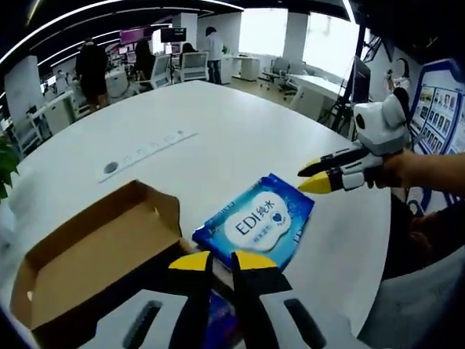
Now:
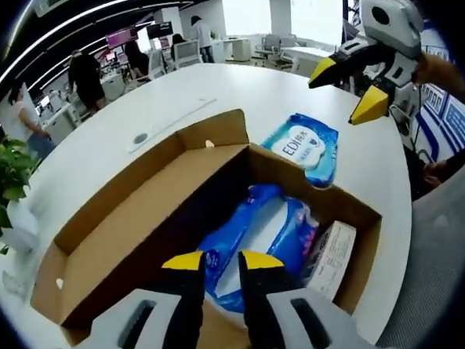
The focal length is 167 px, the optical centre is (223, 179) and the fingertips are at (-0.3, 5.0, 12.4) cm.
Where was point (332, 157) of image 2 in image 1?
[294, 239]
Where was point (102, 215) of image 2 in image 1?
[66, 245]
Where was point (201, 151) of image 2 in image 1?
[150, 215]
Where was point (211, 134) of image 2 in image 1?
[157, 205]
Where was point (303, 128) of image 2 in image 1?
[272, 195]
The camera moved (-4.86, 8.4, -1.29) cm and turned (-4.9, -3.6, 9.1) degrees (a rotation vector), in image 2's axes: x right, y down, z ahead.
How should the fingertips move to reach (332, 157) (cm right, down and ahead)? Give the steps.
Match in image 1: (294, 239)
Lens distortion: too large to triangulate
Depth by eye: about 22.4 cm
Right of the camera: about 17.3 cm
Down from the camera: about -3.5 cm
Offset = (right, down, depth) - fingertips = (17.3, -3.5, 22.4) - (-0.3, 5.0, 12.4) = (17.6, -8.5, 10.0) cm
If I closed now, would that point be between the fingertips? no
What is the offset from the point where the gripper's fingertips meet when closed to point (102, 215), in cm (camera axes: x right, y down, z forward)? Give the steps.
Match in image 1: (66, 245)
Lens distortion: too large to triangulate
Depth by eye: about 20.5 cm
Right of the camera: about -19.0 cm
Down from the camera: about 5.6 cm
Offset = (right, down, depth) - fingertips = (-19.0, 5.6, 20.5) - (-0.3, 5.0, 12.4) = (-18.7, 0.6, 8.1) cm
If I closed now, would that point be between the fingertips? no
